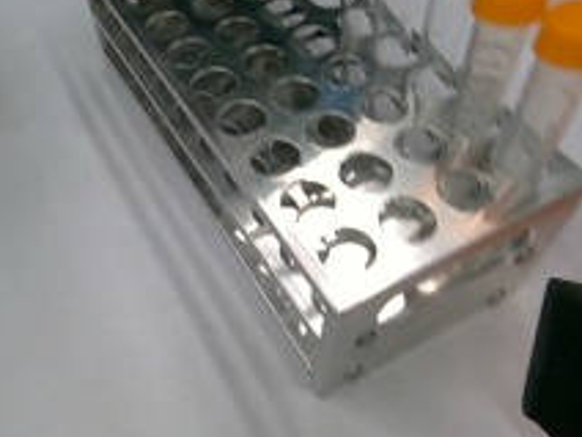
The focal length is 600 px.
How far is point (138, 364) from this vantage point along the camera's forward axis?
0.819 feet

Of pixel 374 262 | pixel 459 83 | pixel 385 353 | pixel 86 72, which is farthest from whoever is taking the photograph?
pixel 86 72

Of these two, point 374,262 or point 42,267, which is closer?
point 374,262

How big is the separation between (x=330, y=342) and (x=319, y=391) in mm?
46

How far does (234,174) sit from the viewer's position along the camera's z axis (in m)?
0.219

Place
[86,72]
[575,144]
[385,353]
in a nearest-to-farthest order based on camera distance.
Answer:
1. [385,353]
2. [575,144]
3. [86,72]

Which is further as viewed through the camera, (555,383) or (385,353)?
(385,353)

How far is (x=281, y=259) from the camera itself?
0.225 metres

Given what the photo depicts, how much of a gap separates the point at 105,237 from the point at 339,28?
0.144m

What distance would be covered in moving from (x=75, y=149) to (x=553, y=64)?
234mm

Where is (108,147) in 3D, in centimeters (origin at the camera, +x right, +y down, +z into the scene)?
(-10.1, -4.0, 32.2)

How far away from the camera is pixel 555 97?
19.3 cm

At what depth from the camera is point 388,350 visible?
24.3 cm

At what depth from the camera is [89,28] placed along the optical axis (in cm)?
38.1

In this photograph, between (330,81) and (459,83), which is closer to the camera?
(459,83)

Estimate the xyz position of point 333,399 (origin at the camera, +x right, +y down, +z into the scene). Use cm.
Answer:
(1.6, 7.3, 24.5)

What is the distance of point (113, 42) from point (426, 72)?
6.41 inches

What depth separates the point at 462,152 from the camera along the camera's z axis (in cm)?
22.4

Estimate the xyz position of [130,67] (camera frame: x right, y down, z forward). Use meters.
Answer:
(-0.081, -0.077, 0.297)

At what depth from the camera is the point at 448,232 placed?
20.5cm

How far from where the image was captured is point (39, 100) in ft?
1.124

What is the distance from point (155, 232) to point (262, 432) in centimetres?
11.1

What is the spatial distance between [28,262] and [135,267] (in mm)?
55
